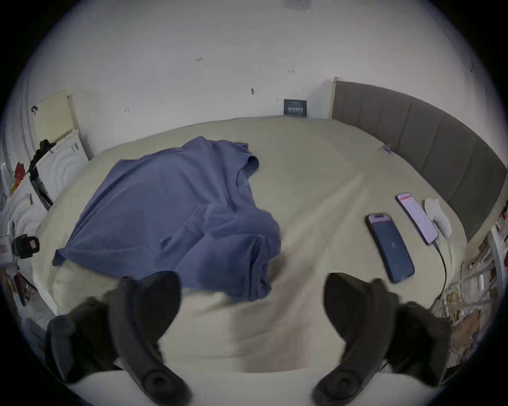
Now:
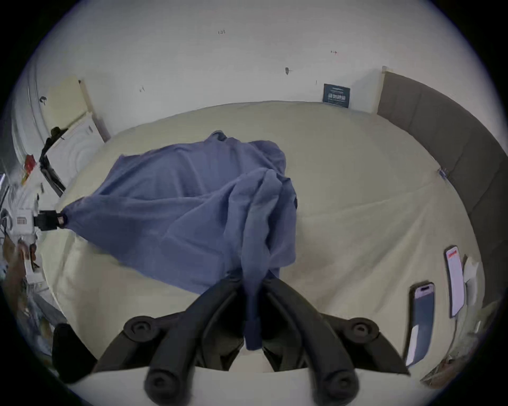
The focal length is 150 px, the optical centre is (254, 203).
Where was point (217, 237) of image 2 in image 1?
[208, 190]
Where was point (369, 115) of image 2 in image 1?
[324, 120]
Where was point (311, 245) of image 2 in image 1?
[272, 195]
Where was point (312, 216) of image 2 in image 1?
[271, 180]
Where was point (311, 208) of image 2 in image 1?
[270, 176]
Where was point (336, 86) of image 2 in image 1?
[294, 100]
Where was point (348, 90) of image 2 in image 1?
[304, 102]
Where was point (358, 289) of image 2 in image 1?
[313, 217]
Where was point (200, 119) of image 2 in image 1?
[180, 135]
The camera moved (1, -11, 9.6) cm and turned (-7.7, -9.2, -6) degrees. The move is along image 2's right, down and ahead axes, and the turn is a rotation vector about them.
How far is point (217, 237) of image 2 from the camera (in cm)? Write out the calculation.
In image 1: (208, 190)
Lens distortion: small
Corrected for the turn = (208, 190) rotated by (7.7, 9.2, 6) degrees = (235, 167)
Parallax in y = 167 − 237 = -70 px
Pixels from centre = 167 − 203 = -36 px
Depth = (focal length × move down − pixels from centre × move ahead) / parallax = (150 × (-11) − (-36) × 9.6) / (-70) = (-1650 − (-345.6)) / (-70) = -1304.4 / (-70) = 18.6 cm
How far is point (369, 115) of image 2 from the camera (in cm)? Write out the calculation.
In image 1: (324, 120)
Lens distortion: too large to triangulate
Depth by eye ≈ 55.2 cm
